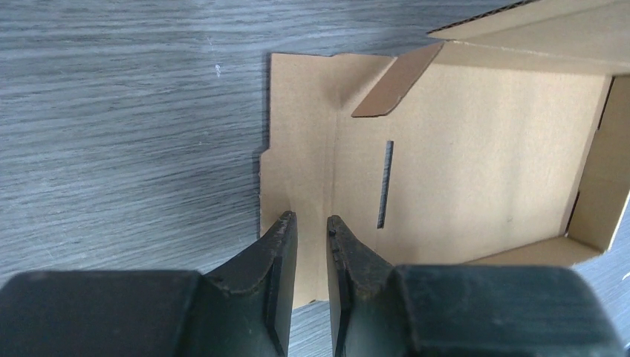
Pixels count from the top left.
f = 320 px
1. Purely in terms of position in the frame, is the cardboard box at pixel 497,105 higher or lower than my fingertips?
The cardboard box at pixel 497,105 is higher in the frame.
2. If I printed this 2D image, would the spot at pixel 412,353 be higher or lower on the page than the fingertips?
The spot at pixel 412,353 is lower in the 2D image.
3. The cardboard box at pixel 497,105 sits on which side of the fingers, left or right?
Going by the photo, right.
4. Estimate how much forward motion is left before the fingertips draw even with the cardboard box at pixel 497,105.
Approximately 2.9 inches.
